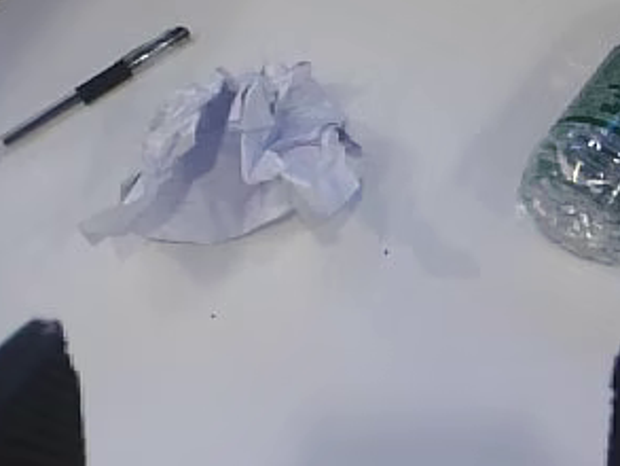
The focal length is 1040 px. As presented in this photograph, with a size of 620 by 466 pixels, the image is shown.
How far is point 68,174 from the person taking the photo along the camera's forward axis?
53.9 centimetres

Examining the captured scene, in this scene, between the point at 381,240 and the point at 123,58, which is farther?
the point at 123,58

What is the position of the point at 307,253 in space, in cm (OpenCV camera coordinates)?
(-0.1, 0.9, 48.5)

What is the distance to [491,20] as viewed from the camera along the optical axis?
54.1 centimetres

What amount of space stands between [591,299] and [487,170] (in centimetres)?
8.2

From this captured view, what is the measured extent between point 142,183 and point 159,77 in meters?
0.132

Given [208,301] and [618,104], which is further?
[208,301]

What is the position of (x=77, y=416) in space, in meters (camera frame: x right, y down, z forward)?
(-0.026, 0.020, 0.121)

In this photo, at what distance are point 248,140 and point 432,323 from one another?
11.2 centimetres

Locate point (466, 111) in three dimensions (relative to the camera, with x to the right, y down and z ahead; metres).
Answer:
(0.078, -0.061, 0.512)

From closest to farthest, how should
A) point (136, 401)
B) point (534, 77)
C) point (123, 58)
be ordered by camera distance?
point (136, 401) → point (534, 77) → point (123, 58)

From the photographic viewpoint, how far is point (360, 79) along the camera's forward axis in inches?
21.10

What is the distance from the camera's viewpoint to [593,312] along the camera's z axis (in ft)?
1.450

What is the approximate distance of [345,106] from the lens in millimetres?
528

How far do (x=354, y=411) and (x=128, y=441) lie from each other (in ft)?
0.318

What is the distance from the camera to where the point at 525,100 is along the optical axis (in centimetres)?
50.8

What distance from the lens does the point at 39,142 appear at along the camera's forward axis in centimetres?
55.4

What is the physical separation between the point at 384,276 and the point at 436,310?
0.030 metres

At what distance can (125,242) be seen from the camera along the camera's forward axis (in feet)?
1.669

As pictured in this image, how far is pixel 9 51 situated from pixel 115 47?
64 millimetres

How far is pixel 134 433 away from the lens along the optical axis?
1.495ft

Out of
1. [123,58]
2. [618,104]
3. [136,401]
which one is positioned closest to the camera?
[618,104]
